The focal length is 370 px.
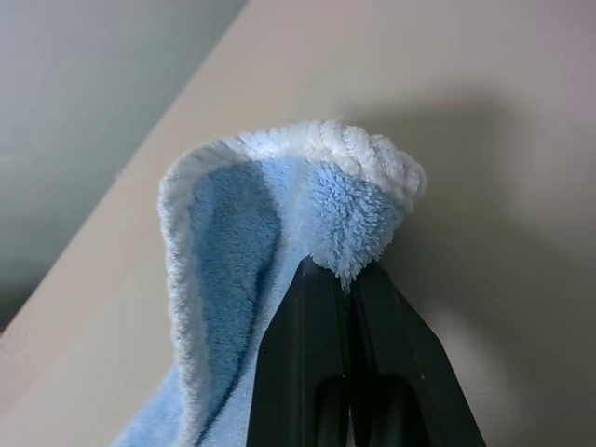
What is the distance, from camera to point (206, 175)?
0.10 metres

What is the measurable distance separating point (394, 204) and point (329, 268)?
19mm

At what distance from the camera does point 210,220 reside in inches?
4.15

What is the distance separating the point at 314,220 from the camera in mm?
80

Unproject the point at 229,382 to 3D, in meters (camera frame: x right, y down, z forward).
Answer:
(-0.019, 0.048, 0.110)

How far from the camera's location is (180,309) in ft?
0.33

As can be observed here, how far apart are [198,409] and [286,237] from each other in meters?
0.06

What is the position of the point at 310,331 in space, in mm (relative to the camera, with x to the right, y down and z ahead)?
(3, 19, 64)

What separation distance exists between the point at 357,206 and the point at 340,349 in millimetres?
29

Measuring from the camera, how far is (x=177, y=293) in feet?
0.32

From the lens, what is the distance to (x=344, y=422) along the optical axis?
0.06 m

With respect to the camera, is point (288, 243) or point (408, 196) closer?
point (408, 196)

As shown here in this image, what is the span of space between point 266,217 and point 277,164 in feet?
0.07

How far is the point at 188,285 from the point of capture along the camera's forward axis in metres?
0.10

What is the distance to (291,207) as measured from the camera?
0.340 feet

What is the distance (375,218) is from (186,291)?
55mm

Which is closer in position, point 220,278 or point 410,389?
point 410,389

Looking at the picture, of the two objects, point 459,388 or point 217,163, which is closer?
point 459,388

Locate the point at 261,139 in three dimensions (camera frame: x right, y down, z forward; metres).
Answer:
(-0.009, -0.023, 0.100)

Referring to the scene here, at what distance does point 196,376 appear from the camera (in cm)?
10.4
